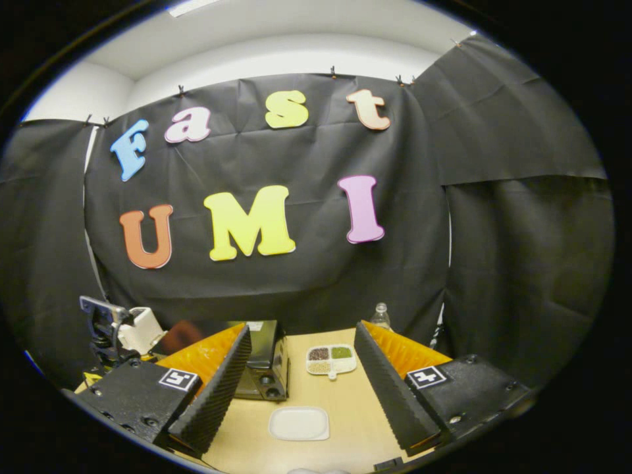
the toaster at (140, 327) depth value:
564mm
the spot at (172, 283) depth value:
752mm
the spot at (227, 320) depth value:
792mm
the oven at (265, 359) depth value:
400mm
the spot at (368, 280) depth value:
870mm
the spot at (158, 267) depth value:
738mm
